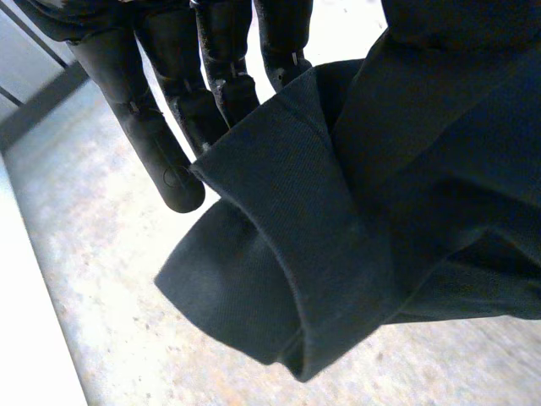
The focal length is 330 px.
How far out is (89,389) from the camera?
614 mm

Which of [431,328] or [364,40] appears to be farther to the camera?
[364,40]

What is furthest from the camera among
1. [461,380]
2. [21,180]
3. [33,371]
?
[21,180]

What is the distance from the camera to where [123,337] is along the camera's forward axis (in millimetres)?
642

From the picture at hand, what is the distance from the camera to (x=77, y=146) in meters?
1.002

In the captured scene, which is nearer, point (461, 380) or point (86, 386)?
point (461, 380)

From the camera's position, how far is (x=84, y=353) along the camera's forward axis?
25.71 inches

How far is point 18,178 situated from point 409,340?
116.6 cm

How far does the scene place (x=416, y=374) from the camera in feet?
1.506

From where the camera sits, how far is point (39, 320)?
68.1cm

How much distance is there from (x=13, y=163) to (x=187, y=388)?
98.2 cm

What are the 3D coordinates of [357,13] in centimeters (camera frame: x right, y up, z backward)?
(22.6, 50.6, -86.8)

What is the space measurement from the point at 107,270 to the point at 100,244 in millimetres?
78

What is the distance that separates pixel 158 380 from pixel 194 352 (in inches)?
3.16

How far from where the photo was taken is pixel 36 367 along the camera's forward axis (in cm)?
59.6

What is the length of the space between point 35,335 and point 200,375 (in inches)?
14.06

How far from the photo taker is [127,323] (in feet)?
2.147

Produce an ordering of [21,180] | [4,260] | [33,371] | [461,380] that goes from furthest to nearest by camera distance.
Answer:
[21,180]
[4,260]
[33,371]
[461,380]

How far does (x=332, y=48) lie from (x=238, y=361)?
0.746 m

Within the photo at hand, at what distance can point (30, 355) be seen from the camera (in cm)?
60.7

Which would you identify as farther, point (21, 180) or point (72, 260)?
point (21, 180)

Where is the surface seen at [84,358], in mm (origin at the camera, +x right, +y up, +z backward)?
(-368, -301, -649)

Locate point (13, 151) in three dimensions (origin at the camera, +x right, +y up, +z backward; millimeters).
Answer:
(-873, 183, -1115)
